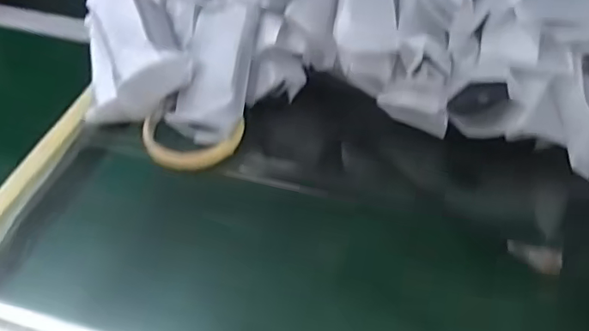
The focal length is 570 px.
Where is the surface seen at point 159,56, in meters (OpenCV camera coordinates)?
(-0.111, -0.092, 0.510)

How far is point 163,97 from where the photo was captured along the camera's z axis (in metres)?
0.53

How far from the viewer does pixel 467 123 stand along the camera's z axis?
0.47 m

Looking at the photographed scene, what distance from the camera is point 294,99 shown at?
0.55 meters

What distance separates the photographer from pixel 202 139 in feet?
1.73

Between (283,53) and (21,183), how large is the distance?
25.0 centimetres

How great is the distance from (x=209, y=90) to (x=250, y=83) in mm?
36

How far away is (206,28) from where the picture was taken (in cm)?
54.7

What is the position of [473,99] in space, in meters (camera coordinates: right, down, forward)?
(0.147, -0.053, 0.452)

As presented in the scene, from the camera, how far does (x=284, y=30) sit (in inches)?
20.29

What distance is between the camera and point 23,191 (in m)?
0.51

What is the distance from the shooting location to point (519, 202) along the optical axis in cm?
50.3

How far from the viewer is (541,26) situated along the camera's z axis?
0.42 meters

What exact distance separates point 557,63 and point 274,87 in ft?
0.81

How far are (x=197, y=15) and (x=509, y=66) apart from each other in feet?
0.97

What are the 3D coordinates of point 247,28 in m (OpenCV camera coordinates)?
(-0.038, -0.120, 0.525)
